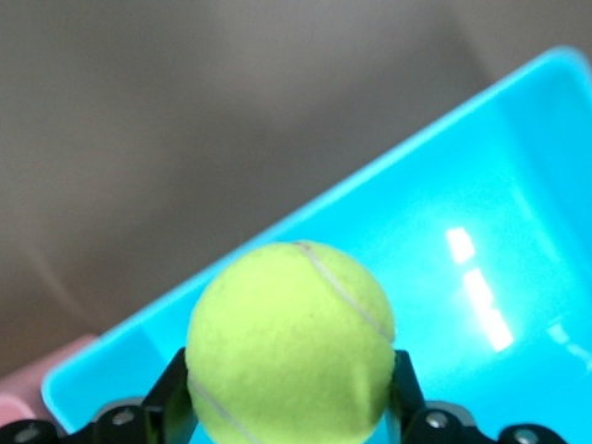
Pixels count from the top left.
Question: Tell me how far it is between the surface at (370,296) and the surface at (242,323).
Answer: about 3.6 centimetres

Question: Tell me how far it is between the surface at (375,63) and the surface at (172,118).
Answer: about 14.3 centimetres

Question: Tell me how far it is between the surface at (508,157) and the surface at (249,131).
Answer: about 18.0 centimetres

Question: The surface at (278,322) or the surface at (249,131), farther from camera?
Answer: the surface at (249,131)

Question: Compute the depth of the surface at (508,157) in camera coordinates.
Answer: about 32.0 centimetres

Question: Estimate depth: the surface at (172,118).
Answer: about 32.9 centimetres

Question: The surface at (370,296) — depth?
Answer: about 13.7 centimetres

